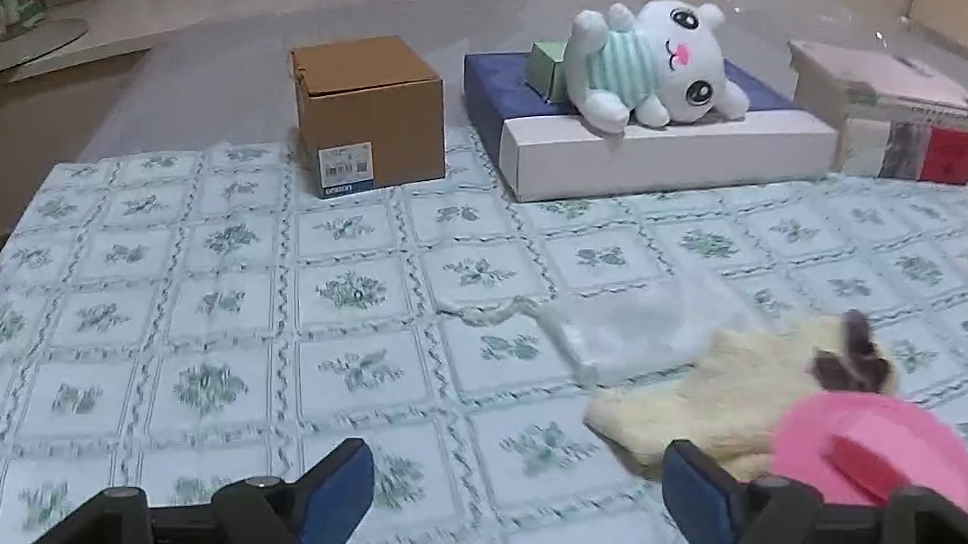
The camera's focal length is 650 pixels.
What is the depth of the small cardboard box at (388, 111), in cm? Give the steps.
Physical size ≈ 13.2 cm
Edge pixels: (298, 123), (444, 105)
Size in pixels = √((444 - 298)² + (123 - 105)²) = 147 px
Distance from the camera = focal length × physical size / size in pixels = 650 × 13.2 / 147 = 58.4 cm
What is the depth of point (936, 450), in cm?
20.1
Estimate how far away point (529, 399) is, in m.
0.393
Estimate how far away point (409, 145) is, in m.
0.578
